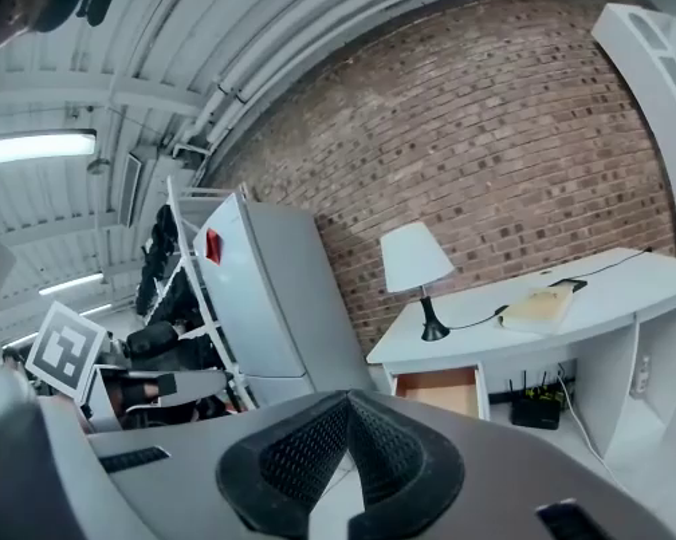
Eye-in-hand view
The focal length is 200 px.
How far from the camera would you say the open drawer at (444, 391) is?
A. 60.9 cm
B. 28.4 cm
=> A
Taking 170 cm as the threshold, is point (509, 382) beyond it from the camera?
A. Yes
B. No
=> B
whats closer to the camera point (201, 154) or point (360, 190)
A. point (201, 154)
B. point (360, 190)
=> B
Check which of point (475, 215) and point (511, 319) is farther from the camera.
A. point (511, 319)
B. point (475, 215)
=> B
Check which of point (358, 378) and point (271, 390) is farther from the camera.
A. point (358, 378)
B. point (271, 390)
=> A
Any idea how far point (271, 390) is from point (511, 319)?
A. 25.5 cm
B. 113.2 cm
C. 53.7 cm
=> B
